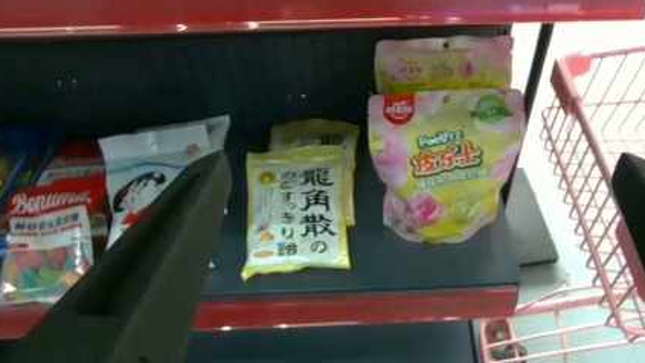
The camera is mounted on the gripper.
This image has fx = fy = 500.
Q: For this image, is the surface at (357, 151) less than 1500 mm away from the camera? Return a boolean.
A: True
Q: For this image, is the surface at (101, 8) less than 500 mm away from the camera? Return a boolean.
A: True
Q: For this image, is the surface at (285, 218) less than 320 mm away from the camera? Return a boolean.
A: False
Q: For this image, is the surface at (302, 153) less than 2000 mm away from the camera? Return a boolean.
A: True
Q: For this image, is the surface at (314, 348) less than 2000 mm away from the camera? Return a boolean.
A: True
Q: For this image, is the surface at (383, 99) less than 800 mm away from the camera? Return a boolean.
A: True
